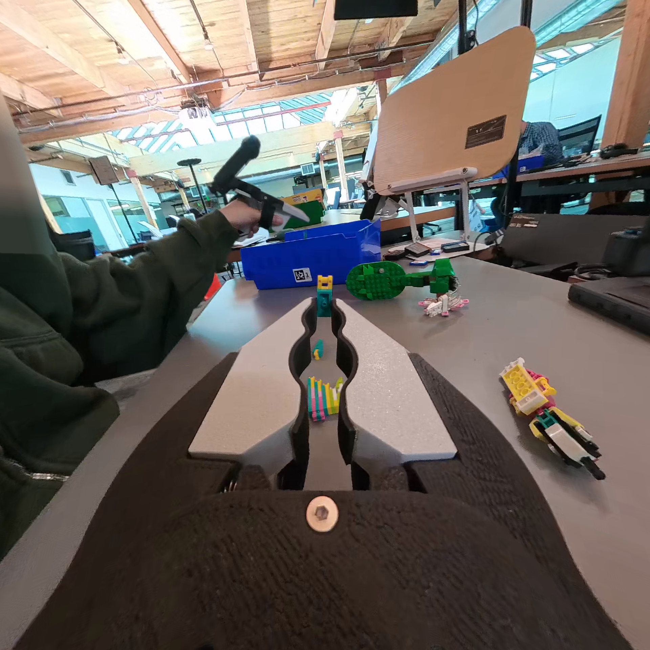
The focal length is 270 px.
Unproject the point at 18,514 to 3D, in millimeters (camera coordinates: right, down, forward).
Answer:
(-214, 133, 191)

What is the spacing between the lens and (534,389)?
0.609 feet

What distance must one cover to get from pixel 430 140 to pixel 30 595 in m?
0.829

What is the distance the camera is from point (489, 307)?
1.176 ft

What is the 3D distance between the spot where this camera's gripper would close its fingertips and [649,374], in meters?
0.259

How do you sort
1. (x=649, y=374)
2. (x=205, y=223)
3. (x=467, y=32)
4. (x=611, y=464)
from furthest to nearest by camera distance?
1. (x=467, y=32)
2. (x=205, y=223)
3. (x=649, y=374)
4. (x=611, y=464)

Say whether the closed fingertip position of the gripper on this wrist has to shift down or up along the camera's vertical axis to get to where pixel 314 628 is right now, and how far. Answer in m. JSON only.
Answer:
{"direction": "down", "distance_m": 0.056}

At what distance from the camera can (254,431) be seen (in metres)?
0.069

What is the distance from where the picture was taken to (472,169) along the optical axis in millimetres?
539

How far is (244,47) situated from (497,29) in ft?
13.024

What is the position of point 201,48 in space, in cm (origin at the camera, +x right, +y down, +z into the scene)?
(-199.0, -445.2, 439.7)

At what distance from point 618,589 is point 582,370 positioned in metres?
0.162

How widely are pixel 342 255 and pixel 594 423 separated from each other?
43.5 cm

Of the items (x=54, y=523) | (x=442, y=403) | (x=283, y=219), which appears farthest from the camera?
(x=283, y=219)

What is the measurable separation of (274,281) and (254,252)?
0.078 m

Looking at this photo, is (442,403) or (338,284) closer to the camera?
(442,403)

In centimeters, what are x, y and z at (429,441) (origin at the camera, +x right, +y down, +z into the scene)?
(2.6, 2.9, 6.7)

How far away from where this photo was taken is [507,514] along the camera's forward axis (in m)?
0.053

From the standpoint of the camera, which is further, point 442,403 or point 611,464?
point 611,464

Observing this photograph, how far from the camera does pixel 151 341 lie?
0.455 meters

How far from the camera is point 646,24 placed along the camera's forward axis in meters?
1.727

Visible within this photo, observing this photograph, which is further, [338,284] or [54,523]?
[338,284]

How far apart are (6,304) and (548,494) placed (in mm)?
464

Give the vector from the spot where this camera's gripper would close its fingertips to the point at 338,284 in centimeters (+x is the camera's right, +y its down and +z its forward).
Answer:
(2.8, -7.2, 42.7)

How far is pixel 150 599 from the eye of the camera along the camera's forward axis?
41 mm

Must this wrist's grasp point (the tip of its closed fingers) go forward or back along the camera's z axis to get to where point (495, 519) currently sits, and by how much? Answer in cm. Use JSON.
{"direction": "back", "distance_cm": 10.1}

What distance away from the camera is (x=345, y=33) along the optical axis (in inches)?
187.07
